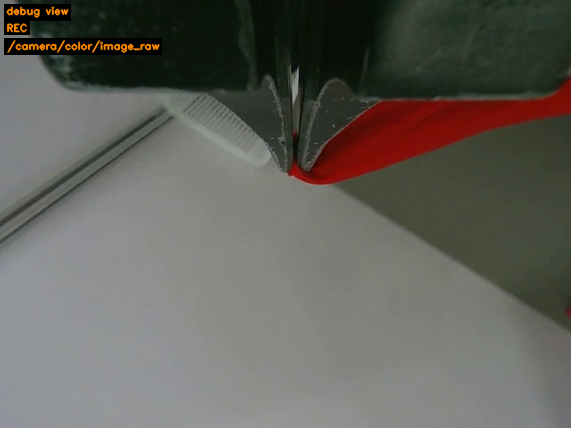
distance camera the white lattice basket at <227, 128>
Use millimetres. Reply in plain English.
The distance from the camera to the white lattice basket at <227, 128> is 740 mm.

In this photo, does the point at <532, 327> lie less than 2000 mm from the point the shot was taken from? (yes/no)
yes

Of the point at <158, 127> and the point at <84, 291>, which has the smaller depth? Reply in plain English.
Of the point at <158, 127> and the point at <84, 291>, the lower depth value goes to the point at <84, 291>.

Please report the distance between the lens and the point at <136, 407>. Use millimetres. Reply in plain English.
The distance between the lens and the point at <136, 407> is 463 mm.

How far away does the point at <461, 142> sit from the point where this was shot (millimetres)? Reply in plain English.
From the viewpoint of this photo, the point at <461, 142> is 624 mm away.

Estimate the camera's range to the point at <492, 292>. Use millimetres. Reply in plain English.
The camera is separated from the point at <492, 292> by 767 mm.

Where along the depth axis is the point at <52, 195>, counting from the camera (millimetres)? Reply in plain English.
Relative to the camera, the point at <52, 195> sits at a depth of 562 mm.

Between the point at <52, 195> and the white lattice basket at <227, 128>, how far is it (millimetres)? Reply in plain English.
The white lattice basket at <227, 128> and the point at <52, 195> are 345 mm apart.

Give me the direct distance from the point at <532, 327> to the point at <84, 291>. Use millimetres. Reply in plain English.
The actual distance between the point at <532, 327> and the point at <84, 291> is close to 872 mm.

